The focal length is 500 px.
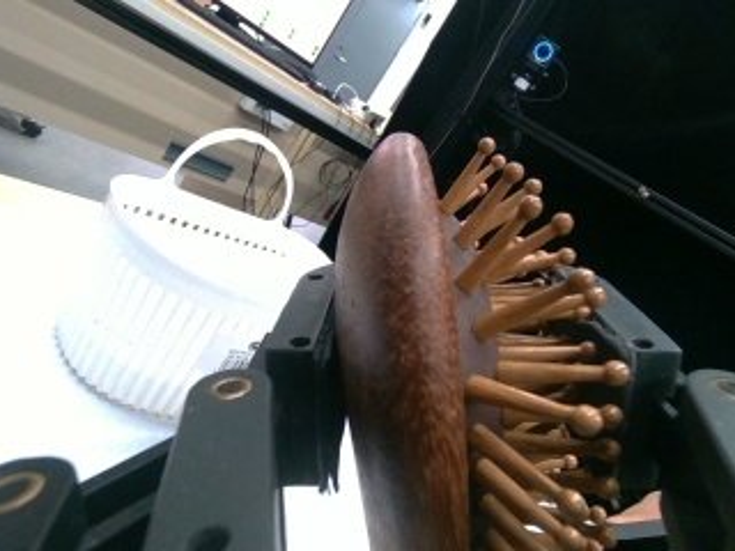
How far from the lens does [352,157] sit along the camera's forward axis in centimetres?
182.0

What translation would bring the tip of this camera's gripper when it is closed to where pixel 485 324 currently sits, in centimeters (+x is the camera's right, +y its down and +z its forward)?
(0.6, 0.2, -1.9)

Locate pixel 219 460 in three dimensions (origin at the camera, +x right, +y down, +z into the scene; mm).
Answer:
(-18, 23, 62)

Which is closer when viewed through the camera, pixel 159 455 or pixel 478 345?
pixel 159 455

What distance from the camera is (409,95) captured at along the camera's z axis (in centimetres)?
148.3

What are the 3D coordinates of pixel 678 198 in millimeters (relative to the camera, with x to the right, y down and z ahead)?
(755, -187, 1161)

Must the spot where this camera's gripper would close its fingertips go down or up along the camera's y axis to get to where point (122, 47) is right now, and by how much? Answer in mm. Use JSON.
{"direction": "up", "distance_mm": 581}

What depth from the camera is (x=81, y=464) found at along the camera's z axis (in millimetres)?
248

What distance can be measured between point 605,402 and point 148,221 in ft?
1.015

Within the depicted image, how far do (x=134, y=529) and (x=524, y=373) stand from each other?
0.066m

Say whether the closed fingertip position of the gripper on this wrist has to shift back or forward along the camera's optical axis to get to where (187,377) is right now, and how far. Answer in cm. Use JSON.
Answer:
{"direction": "forward", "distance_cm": 17.2}

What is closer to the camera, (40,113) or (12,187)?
(12,187)

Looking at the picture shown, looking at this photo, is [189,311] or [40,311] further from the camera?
[40,311]

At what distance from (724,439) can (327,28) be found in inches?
78.24

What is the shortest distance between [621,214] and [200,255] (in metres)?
1.197

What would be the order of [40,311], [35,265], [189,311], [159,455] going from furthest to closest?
[35,265] > [40,311] > [189,311] > [159,455]

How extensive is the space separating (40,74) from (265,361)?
1483 millimetres

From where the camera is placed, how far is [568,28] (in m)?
1.462

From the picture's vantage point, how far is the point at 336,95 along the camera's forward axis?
1820 millimetres

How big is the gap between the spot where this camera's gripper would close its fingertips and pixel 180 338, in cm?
19.9

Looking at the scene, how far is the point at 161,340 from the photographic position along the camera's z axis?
27.2 cm

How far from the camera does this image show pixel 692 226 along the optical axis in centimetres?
110.5

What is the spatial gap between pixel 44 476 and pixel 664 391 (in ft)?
0.297

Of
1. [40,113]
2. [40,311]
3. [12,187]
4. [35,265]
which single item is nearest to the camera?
[40,311]

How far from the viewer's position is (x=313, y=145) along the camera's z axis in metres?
1.716

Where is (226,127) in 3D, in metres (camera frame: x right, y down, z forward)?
(-0.427, -0.450, 1.540)

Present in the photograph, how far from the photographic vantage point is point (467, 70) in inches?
58.20
